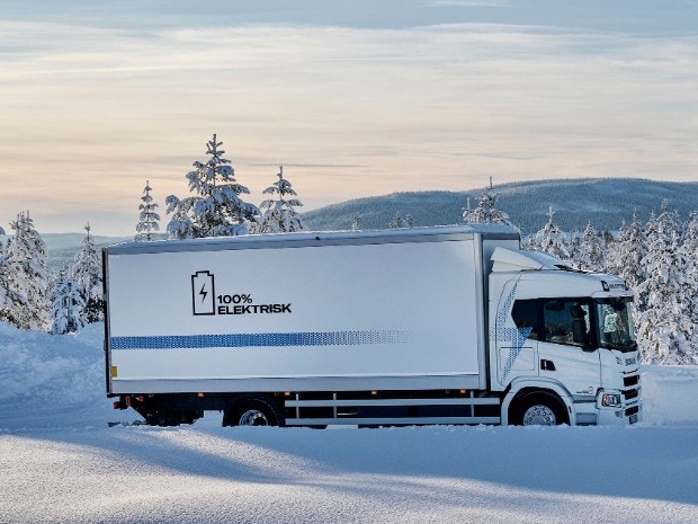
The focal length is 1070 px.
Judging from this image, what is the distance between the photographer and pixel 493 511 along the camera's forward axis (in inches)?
401

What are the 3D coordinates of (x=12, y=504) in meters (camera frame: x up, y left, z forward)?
(-2.57, 3.53, 11.76)

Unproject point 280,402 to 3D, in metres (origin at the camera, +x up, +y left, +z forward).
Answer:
(-2.47, 1.18, 18.99)

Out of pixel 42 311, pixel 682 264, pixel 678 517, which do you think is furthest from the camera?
pixel 42 311

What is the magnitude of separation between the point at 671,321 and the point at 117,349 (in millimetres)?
36191

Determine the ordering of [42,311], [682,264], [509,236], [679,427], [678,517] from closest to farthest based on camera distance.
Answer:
[678,517], [679,427], [509,236], [682,264], [42,311]

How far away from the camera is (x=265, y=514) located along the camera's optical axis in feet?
33.8

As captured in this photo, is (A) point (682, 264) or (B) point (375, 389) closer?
(B) point (375, 389)

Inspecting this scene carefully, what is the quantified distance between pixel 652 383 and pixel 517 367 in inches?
186

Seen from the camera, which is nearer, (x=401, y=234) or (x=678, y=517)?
(x=678, y=517)

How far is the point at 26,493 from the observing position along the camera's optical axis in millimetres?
12332

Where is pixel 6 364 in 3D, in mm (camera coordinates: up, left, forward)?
(-2682, 8875, 29046)

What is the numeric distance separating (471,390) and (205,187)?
30191mm

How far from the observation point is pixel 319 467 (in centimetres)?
1369

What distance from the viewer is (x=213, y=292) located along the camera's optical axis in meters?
19.2

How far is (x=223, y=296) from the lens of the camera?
1911cm

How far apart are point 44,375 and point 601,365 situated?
1590 centimetres

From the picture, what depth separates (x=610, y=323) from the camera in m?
17.4

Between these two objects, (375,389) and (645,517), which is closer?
(645,517)

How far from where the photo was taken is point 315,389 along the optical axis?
18.5 metres

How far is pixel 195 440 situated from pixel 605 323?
678cm

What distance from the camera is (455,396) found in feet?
59.3

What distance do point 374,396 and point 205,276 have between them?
145 inches
